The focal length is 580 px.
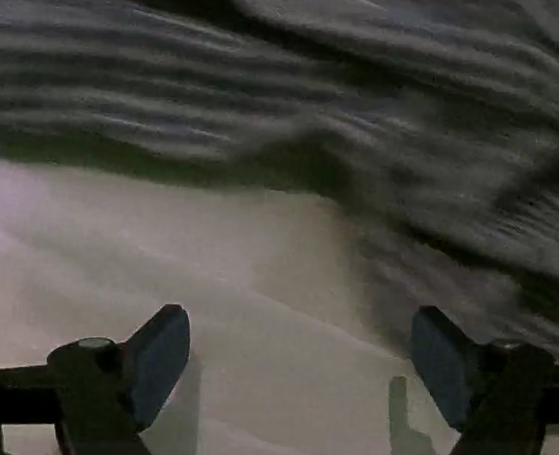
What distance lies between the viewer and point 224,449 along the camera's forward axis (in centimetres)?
16.5

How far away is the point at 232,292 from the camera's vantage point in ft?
0.603

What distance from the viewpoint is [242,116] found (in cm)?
18.8

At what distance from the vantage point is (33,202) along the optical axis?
175 mm

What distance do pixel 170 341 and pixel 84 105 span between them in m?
0.089

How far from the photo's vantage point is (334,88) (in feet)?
0.620

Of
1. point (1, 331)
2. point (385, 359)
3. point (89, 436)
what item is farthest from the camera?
point (385, 359)

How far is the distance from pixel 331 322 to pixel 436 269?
0.041m

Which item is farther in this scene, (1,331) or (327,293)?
(327,293)

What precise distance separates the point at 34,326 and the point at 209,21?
0.362 ft

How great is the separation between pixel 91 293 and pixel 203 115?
67 mm

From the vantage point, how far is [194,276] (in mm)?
182

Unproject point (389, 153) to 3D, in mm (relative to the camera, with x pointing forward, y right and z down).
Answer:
(191, 37, -24)

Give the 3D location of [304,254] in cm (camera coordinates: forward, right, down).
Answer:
(19.5, 0.8, 0.9)

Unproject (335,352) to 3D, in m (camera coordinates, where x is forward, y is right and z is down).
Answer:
(0.186, 0.018, 0.041)

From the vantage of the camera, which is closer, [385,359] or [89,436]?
[89,436]

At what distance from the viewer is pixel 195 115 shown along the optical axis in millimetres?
186

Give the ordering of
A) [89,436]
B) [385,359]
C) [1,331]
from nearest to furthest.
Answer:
[89,436]
[1,331]
[385,359]

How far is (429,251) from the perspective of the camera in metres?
0.196

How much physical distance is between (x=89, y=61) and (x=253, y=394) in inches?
4.56

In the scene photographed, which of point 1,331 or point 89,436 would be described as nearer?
point 89,436

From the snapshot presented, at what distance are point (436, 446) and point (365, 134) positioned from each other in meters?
0.109

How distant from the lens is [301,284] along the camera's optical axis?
0.191 m
